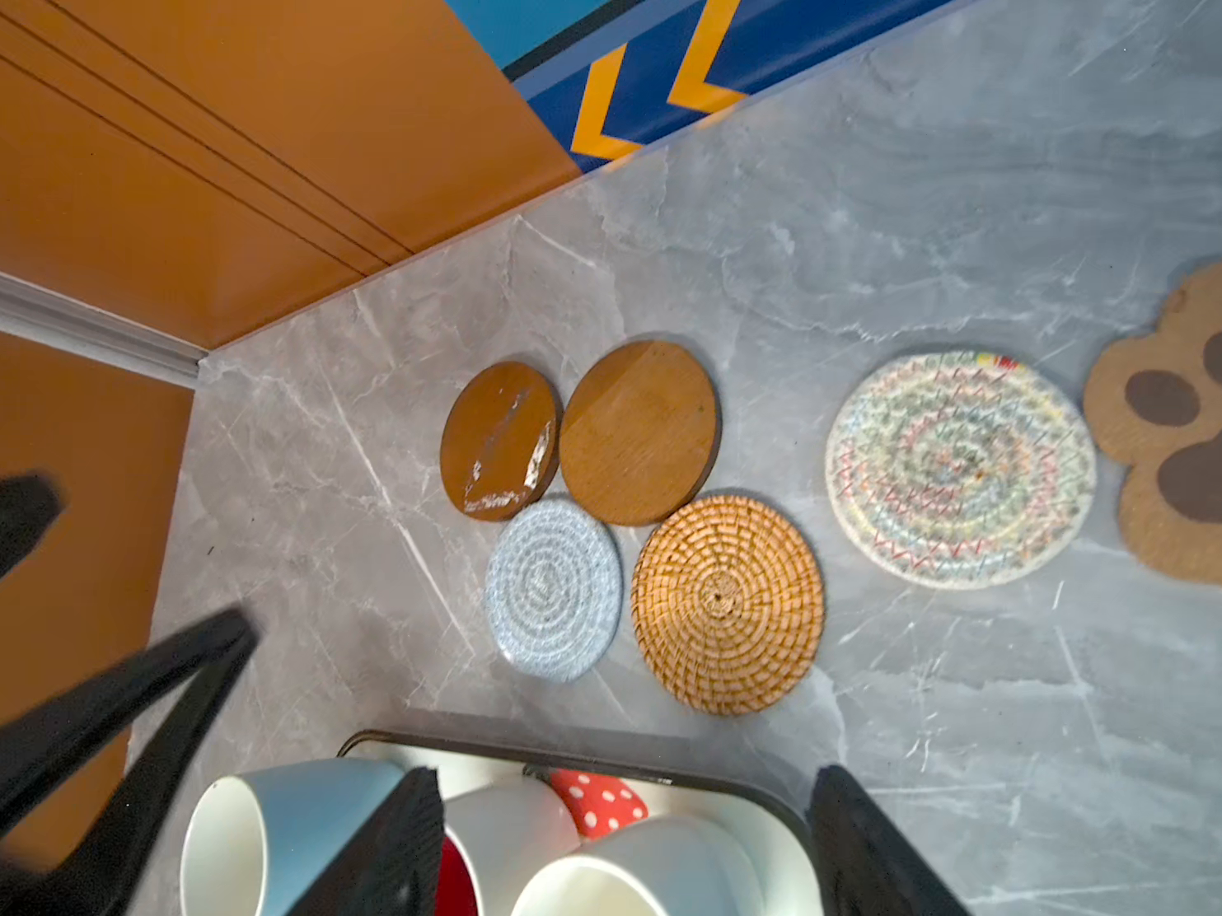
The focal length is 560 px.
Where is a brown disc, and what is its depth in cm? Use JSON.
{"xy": [501, 430], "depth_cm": 39.5}
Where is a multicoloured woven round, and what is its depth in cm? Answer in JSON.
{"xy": [962, 461], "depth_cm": 25.4}
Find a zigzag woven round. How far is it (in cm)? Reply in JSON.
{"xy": [556, 581], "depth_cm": 35.4}
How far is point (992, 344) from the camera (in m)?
0.261
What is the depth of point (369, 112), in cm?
40.0
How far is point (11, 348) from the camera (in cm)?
59.9
